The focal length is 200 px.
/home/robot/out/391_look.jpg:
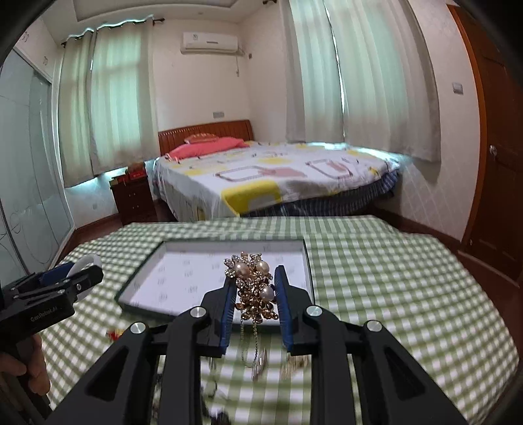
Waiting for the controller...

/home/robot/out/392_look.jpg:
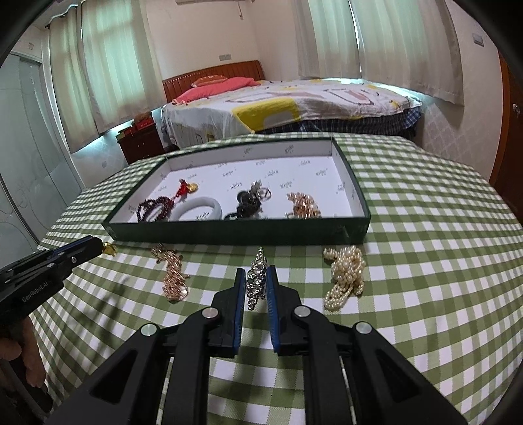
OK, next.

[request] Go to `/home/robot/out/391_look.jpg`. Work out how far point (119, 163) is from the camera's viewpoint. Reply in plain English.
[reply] Its depth is about 1983 millimetres.
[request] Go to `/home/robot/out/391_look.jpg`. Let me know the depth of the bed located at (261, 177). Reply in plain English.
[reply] 793 millimetres or so.
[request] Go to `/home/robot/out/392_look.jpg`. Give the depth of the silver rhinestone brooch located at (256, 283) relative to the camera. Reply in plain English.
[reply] The camera is 123 millimetres from the silver rhinestone brooch located at (256, 283).
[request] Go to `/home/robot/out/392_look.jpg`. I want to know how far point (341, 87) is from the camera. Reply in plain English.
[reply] Depth: 963 millimetres.
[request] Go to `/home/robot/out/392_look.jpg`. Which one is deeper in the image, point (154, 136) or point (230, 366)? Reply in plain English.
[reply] Point (154, 136) is the farther one.
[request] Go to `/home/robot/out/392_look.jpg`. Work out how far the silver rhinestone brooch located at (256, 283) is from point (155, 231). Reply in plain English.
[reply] ~145 millimetres
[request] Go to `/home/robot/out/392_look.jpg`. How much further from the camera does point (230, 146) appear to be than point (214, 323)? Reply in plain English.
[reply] The gap is 277 millimetres.
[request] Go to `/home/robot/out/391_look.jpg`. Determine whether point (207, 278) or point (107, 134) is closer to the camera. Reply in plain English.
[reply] Point (207, 278), I think.
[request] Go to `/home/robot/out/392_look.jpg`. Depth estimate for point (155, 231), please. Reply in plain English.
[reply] That's 209 millimetres.
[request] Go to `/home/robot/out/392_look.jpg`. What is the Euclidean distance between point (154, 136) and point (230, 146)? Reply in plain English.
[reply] Roughly 2005 millimetres.
